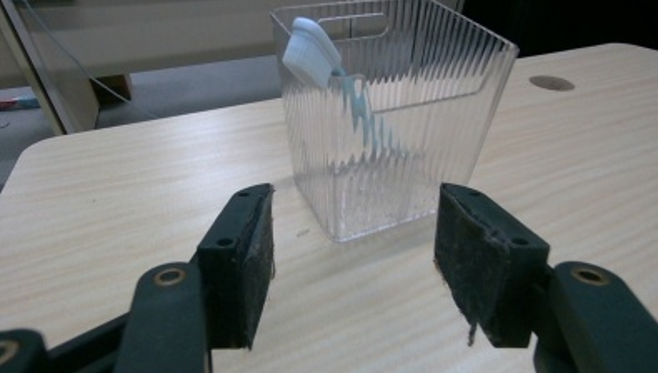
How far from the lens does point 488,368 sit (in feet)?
0.521

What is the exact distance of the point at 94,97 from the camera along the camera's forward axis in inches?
71.10

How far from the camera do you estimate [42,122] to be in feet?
5.873

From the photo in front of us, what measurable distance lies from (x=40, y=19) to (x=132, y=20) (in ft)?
0.887

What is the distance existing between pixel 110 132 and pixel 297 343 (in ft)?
0.936

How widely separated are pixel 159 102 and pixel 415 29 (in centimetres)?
207.6

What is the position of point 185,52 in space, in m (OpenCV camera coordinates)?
(-0.564, -0.529, 1.414)

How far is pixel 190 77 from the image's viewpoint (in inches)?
91.55

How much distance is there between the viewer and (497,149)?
1.012 ft

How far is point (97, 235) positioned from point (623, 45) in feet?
2.419

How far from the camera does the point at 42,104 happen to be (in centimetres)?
130.6

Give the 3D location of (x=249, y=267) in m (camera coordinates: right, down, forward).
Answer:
(-0.016, 0.016, 0.074)

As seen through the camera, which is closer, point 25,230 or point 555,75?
point 25,230

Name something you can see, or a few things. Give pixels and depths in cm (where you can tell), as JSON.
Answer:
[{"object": "pale blue toothbrush", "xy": [327, 67], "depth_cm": 13.8}, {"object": "clear plastic bin", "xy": [395, 117]}]

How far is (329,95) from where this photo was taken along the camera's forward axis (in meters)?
0.158

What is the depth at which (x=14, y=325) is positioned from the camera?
0.173 meters

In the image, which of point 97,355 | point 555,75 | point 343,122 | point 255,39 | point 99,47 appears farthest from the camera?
point 255,39

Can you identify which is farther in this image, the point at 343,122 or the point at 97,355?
the point at 343,122
